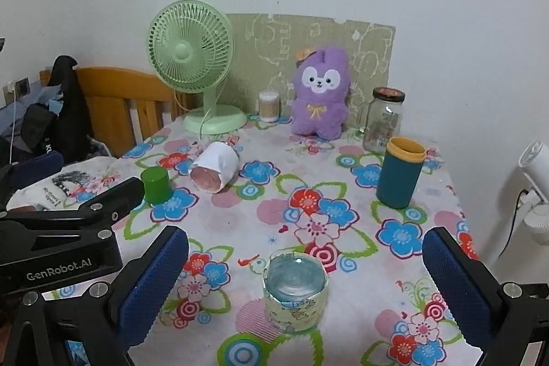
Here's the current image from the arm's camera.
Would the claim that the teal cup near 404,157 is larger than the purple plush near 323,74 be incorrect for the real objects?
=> yes
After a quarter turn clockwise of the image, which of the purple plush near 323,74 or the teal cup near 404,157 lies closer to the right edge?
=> the purple plush
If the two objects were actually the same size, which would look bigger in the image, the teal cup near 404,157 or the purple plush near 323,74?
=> the teal cup
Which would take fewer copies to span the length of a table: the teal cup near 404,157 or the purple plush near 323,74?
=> the purple plush
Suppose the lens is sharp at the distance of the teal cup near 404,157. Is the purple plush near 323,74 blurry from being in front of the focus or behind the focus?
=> behind the focus
